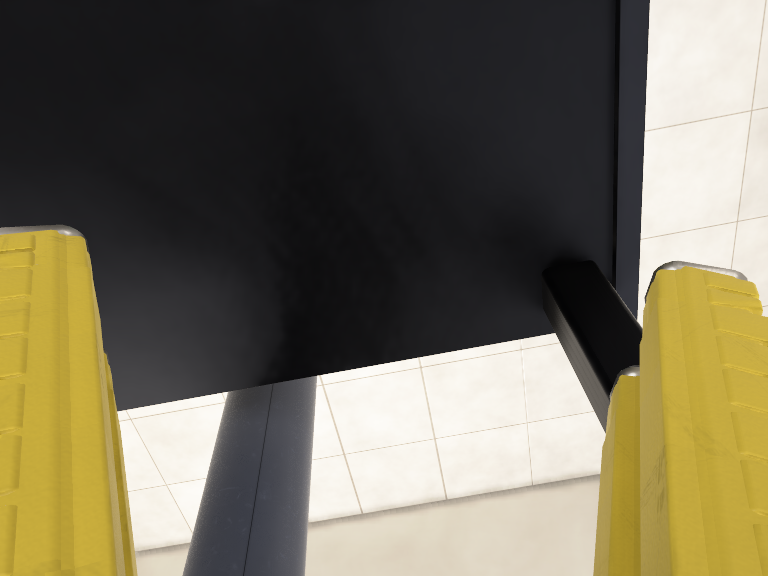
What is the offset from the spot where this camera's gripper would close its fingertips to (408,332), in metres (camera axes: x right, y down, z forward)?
(0.035, 0.050, 0.667)

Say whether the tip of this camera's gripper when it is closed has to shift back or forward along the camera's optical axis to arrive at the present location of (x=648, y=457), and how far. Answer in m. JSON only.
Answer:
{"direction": "back", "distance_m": 0.050}

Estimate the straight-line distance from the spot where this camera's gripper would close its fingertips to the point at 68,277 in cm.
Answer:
6.6

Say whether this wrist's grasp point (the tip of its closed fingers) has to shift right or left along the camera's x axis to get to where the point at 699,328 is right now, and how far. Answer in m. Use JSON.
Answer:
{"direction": "right", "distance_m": 0.061}

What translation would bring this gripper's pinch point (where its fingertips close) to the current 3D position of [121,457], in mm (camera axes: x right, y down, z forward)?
(-48, 25, -27)

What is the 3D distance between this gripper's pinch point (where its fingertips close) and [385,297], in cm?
63.7

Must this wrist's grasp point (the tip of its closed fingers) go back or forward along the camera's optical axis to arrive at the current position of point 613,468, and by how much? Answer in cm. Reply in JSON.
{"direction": "back", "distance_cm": 2.2}

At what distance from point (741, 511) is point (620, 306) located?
64.1 cm

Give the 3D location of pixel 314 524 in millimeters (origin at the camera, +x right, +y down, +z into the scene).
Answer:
(-244, 831, 2166)

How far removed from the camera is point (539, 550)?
1927 millimetres

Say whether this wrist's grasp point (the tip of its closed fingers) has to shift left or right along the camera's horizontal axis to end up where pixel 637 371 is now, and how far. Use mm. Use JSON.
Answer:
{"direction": "right", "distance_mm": 65}

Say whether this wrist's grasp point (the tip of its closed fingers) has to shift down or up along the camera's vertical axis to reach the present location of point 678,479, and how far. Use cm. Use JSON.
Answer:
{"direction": "down", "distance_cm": 1.7}

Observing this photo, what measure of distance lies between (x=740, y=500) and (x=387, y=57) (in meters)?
0.615

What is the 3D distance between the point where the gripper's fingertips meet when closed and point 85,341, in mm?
67

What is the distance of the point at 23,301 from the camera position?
0.336ft

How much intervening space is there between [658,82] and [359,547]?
1645mm

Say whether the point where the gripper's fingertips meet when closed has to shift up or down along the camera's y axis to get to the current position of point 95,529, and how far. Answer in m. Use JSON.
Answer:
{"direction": "down", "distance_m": 0.019}

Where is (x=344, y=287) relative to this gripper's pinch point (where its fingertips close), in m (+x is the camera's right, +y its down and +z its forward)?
(-0.047, -0.009, 0.626)

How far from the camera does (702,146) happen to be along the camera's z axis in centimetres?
152.6

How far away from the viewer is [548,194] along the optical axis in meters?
0.722
